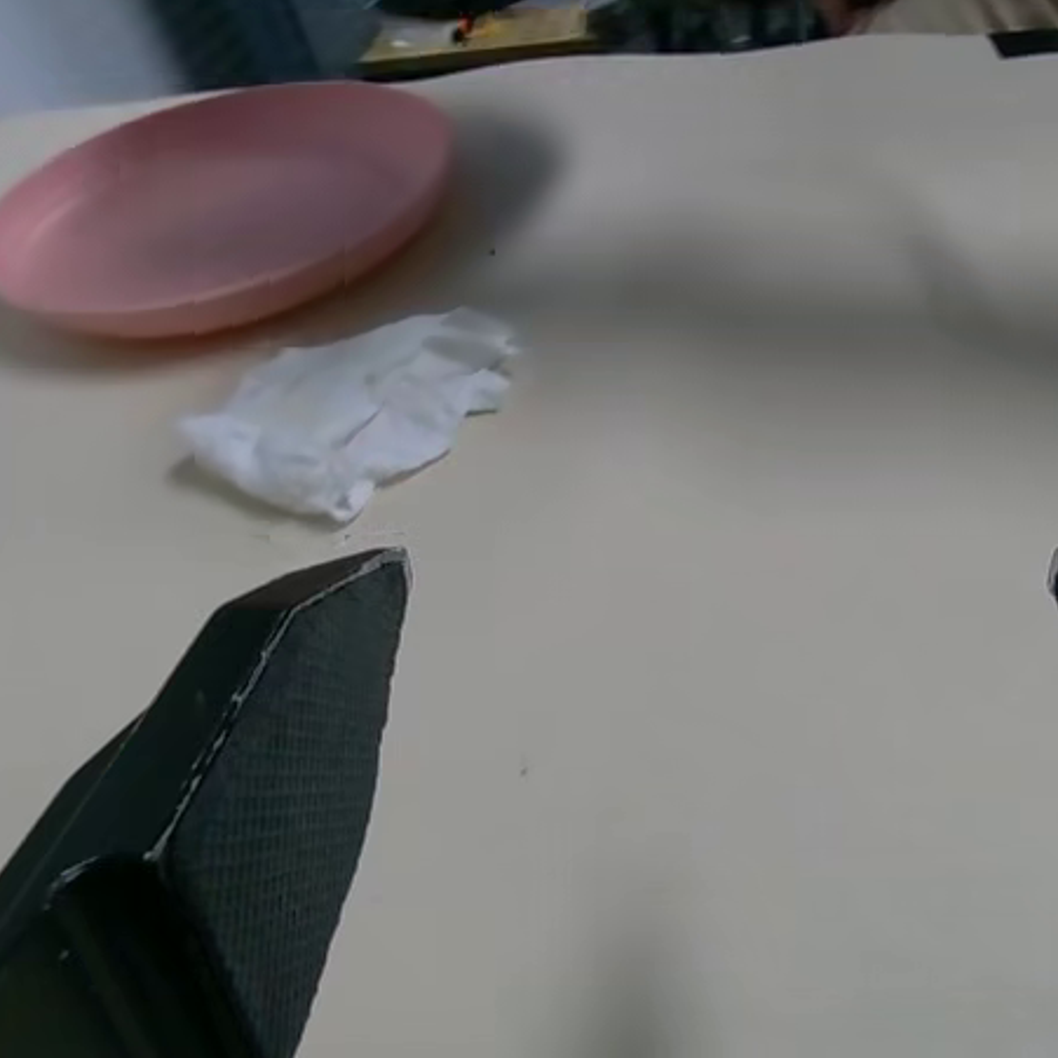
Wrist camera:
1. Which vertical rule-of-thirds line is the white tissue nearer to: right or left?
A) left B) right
A
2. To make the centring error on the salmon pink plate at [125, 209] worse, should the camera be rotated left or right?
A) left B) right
B
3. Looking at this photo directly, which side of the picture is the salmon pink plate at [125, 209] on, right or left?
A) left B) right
A
